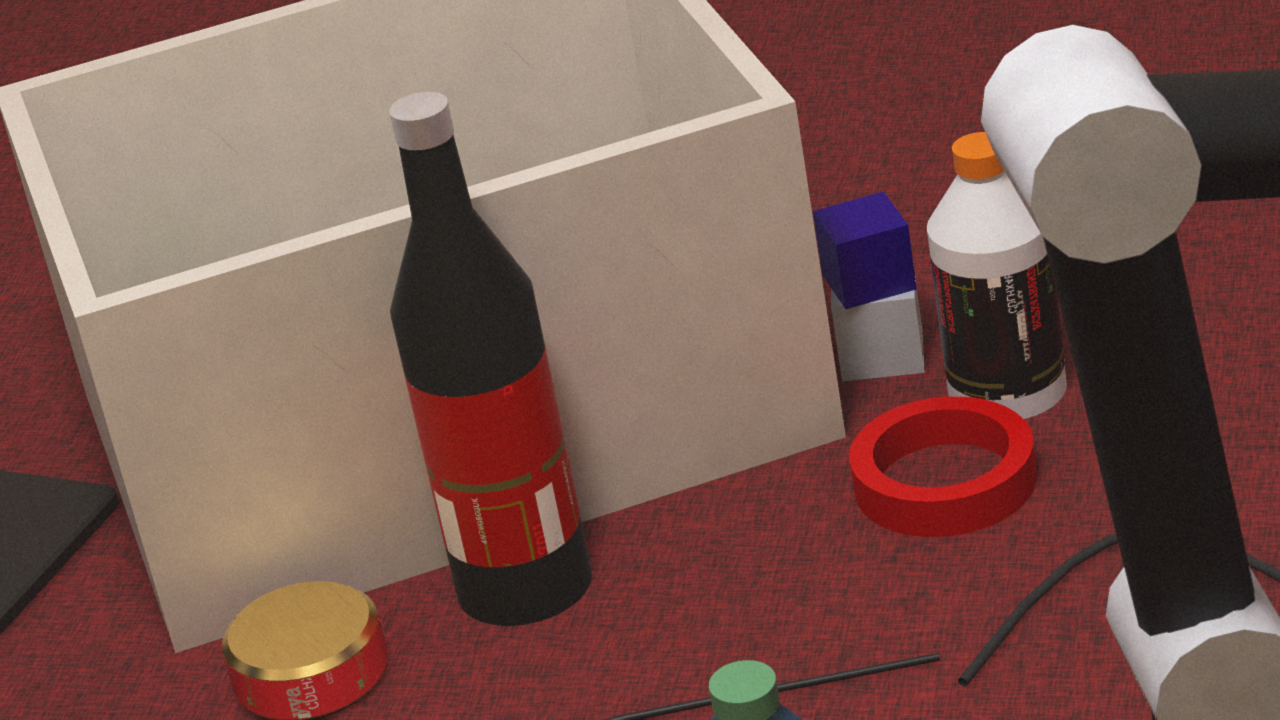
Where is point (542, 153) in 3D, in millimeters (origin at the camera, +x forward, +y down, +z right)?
(2002, -131, -62)

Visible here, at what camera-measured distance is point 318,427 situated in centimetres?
170.9

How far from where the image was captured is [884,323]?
1.85 meters

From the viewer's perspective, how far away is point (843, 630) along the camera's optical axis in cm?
166.9

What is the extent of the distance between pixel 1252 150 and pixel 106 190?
92.5 centimetres

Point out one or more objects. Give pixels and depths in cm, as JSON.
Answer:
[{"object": "bottle", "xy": [994, 289], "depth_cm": 176.2}, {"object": "can", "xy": [305, 651], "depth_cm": 167.0}]

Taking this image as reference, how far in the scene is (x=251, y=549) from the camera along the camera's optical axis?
173.2 cm

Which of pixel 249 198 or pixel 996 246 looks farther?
pixel 249 198

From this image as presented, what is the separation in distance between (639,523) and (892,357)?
0.19 m

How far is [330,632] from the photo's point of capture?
168.1cm

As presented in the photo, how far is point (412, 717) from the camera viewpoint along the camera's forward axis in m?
1.67

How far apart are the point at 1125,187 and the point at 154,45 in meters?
0.89

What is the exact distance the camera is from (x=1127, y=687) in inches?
62.70

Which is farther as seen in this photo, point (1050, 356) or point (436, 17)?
point (436, 17)

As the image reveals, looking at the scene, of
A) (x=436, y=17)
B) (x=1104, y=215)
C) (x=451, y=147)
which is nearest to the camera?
(x=1104, y=215)

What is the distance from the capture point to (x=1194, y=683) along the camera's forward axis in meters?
1.27

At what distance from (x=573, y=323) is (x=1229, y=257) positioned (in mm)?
440

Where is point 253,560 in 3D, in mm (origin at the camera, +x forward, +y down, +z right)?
(1736, 110, -212)
